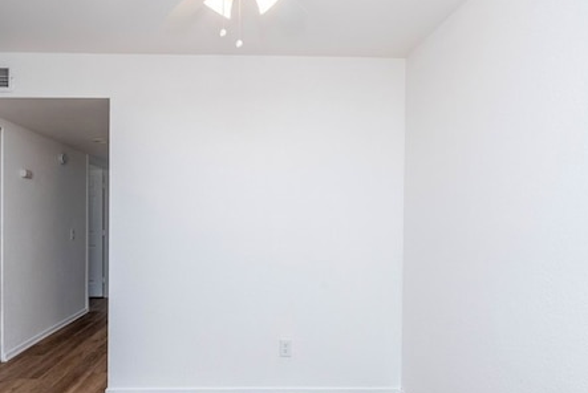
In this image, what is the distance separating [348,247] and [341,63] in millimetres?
1332

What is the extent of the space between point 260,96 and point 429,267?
5.31ft

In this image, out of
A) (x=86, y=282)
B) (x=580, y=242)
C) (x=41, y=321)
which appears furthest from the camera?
(x=86, y=282)

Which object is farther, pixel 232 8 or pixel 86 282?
pixel 86 282

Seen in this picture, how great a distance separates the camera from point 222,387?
2.45m

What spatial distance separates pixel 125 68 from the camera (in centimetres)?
252

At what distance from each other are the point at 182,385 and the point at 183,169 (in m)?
1.56

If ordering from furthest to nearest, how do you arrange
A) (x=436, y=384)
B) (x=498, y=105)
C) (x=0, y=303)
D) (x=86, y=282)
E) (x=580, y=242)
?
(x=86, y=282)
(x=0, y=303)
(x=436, y=384)
(x=498, y=105)
(x=580, y=242)

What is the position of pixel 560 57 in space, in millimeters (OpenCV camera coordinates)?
(974, -506, 1551)

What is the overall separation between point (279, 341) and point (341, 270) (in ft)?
2.26

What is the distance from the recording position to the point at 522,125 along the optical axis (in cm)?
170

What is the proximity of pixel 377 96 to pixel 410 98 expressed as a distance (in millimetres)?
224

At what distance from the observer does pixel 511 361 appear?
1661mm

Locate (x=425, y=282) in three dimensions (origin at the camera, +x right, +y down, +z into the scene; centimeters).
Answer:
(81, 56, 240)

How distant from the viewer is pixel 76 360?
2.89 metres

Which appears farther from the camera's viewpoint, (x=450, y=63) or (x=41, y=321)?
(x=41, y=321)

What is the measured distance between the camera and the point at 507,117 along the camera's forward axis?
1.78 meters

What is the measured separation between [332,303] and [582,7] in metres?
1.97

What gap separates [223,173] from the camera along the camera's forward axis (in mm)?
2563

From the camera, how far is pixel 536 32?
5.46 ft

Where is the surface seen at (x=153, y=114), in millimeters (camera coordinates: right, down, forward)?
(-1024, -580, 2521)

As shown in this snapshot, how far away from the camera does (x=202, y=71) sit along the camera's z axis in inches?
102
